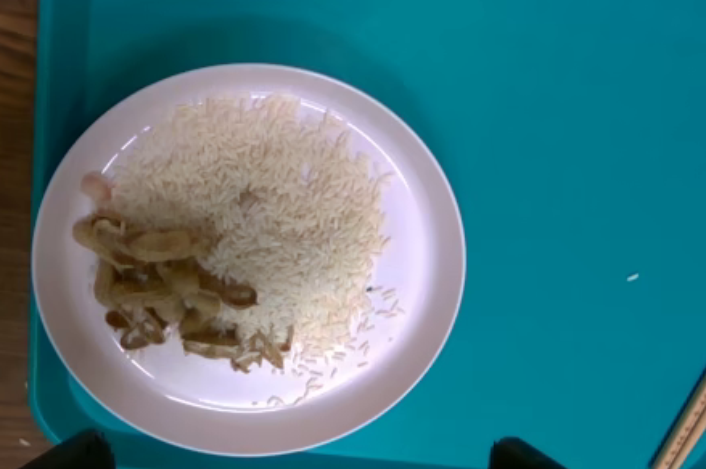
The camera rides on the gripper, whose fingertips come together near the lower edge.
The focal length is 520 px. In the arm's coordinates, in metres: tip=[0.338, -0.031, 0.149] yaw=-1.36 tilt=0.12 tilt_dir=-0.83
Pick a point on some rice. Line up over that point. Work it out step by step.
Rice: at (242, 169)
Where the gripper would land: (266, 229)
Error right in the picture ≈ -0.009 m
Error up in the picture ≈ 0.024 m
Picture right, in the arm's axes = (cos(yaw), sin(yaw)) = (cos(-1.36), sin(-1.36)) = (0.209, -0.978)
Picture up, in the arm's axes = (-sin(yaw), cos(yaw)) = (0.978, 0.209)
Move = error right · picture right + error up · picture up = -0.009 · (0.209, -0.978) + 0.024 · (0.978, 0.209) = (0.022, 0.014) m
New position = tip + move = (0.338, -0.031) + (0.022, 0.014) = (0.360, -0.017) m
Length of the move = √(0.022² + 0.014²) = 0.026 m
Lined up before the move (within 0.02 m)? 0.026 ≥ 0.02, so no
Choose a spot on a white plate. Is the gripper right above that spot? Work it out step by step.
White plate: at (206, 407)
Where the gripper would land: (266, 229)
Error right in the picture ≈ -0.031 m
Error up in the picture ≈ -0.098 m
Picture right, in the arm's axes = (cos(yaw), sin(yaw)) = (cos(-1.36), sin(-1.36)) = (0.209, -0.978)
Picture up, in the arm's axes = (-sin(yaw), cos(yaw)) = (0.978, 0.209)
Move = error right · picture right + error up · picture up = -0.031 · (0.209, -0.978) + (-0.098) · (0.978, 0.209) = (-0.102, 0.010) m
New position = tip + move = (0.338, -0.031) + (-0.102, 0.010) = (0.236, -0.021) m
Length of the move = √((-0.102)² + 0.010²) = 0.102 m
Lined up (within 0.02 m)? 0.102 ≥ 0.02, so no
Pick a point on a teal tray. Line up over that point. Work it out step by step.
Teal tray: at (607, 101)
Where the gripper would land: (266, 229)
Error right in the picture ≈ 0.151 m
Error up in the picture ≈ 0.052 m
Picture right, in the arm's axes = (cos(yaw), sin(yaw)) = (cos(-1.36), sin(-1.36)) = (0.209, -0.978)
Picture up, in the arm's axes = (-sin(yaw), cos(yaw)) = (0.978, 0.209)
Move = error right · picture right + error up · picture up = 0.151 · (0.209, -0.978) + 0.052 · (0.978, 0.209) = (0.082, -0.137) m
New position = tip + move = (0.338, -0.031) + (0.082, -0.137) = (0.420, -0.168) m
Length of the move = √(0.082² + (-0.137)²) = 0.160 m
Lined up before the move (within 0.02 m)? 0.160 ≥ 0.02, so no
